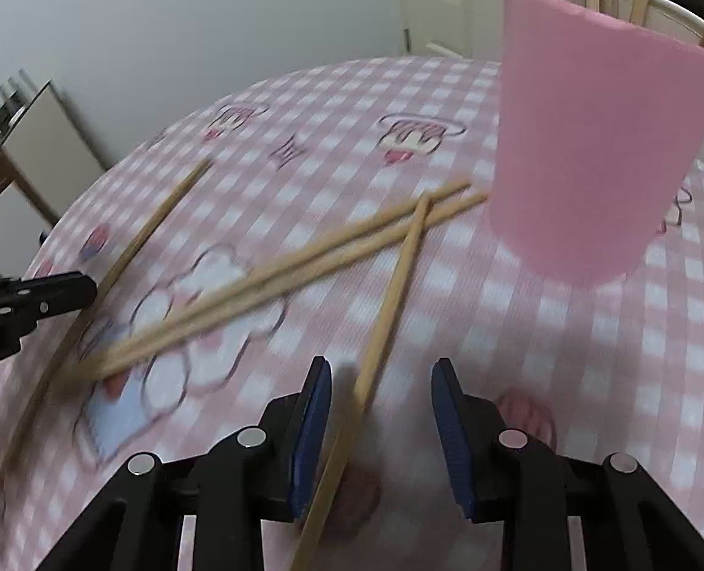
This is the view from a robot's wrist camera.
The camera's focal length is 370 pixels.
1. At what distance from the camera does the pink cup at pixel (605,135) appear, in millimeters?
79 mm.
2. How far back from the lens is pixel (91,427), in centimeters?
14.3 cm.
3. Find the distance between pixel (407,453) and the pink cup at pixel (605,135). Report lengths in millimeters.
116 mm.
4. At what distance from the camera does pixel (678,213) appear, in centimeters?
14.0 cm.
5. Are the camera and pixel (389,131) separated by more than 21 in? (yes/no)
No.
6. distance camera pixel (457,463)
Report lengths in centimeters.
8.1 cm.
